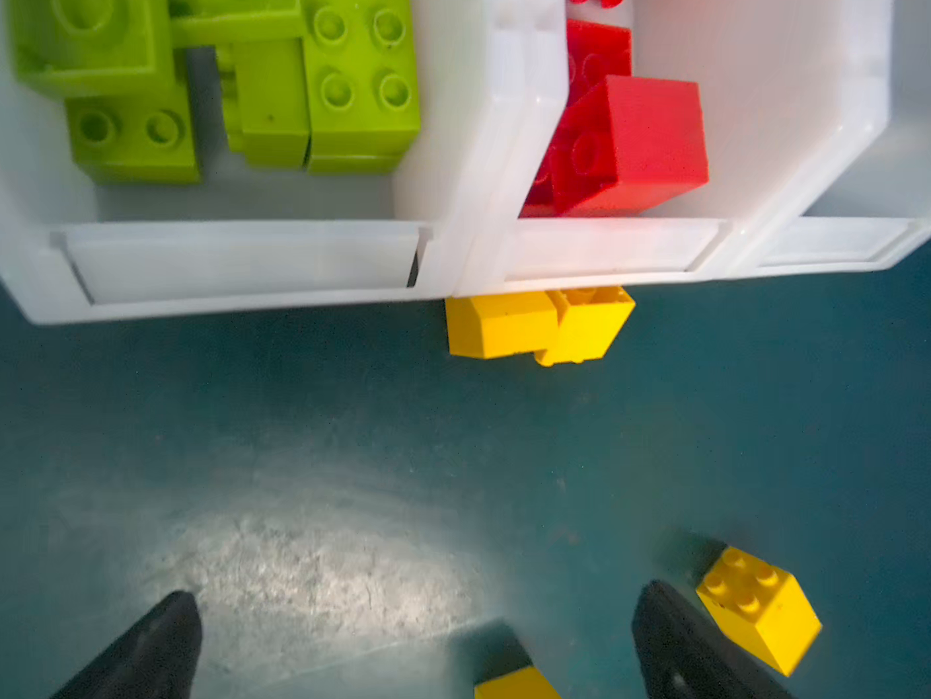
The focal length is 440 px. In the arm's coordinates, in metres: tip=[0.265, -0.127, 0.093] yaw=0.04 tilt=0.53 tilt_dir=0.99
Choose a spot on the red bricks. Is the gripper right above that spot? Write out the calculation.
Red bricks: at (630, 143)
Where the gripper would land: (335, 482)
Gap right in the picture ≈ 0.083 m
Gap up in the picture ≈ 0.110 m
Picture right, in the arm's axes = (cos(yaw), sin(yaw)) = (cos(0.04), sin(0.04)) = (0.999, 0.040)
Picture up, in the arm's axes = (-sin(yaw), cos(yaw)) = (-0.040, 0.999)
Move = gap right × picture right + gap up × picture up = 0.083 × (0.999, 0.040) + 0.110 × (-0.040, 0.999) = (0.079, 0.113) m
Goal = tip + move = (0.265, -0.127) + (0.079, 0.113) = (0.344, -0.014) m
Length of the move = √(0.079² + 0.113²) = 0.138 m
Lined up (within 0.02 m)? 0.138 ≥ 0.02, so no
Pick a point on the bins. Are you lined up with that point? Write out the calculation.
Bins: at (252, 268)
Where the gripper would land: (335, 482)
Gap right in the picture ≈ -0.029 m
Gap up in the picture ≈ 0.072 m
Picture right, in the arm's axes = (cos(yaw), sin(yaw)) = (cos(0.04), sin(0.04)) = (0.999, 0.040)
Picture up, in the arm's axes = (-sin(yaw), cos(yaw)) = (-0.040, 0.999)
Move = gap right × picture right + gap up × picture up = -0.029 × (0.999, 0.040) + 0.072 × (-0.040, 0.999) = (-0.032, 0.071) m
Goal = tip + move = (0.265, -0.127) + (-0.032, 0.071) = (0.233, -0.056) m
Length of the move = √((-0.032)² + 0.071²) = 0.078 m
Lined up (within 0.02 m)? 0.078 ≥ 0.02, so no
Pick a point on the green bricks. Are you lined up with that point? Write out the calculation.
Green bricks: at (225, 32)
Where the gripper would land: (335, 482)
Gap right in the picture ≈ -0.035 m
Gap up in the picture ≈ 0.127 m
Picture right, in the arm's axes = (cos(yaw), sin(yaw)) = (cos(0.04), sin(0.04)) = (0.999, 0.040)
Picture up, in the arm's axes = (-sin(yaw), cos(yaw)) = (-0.040, 0.999)
Move = gap right × picture right + gap up × picture up = -0.035 × (0.999, 0.040) + 0.127 × (-0.040, 0.999) = (-0.040, 0.125) m
Goal = tip + move = (0.265, -0.127) + (-0.040, 0.125) = (0.225, -0.002) m
Length of the move = √((-0.040)² + 0.125²) = 0.131 m
Lined up (within 0.02 m)? 0.131 ≥ 0.02, so no
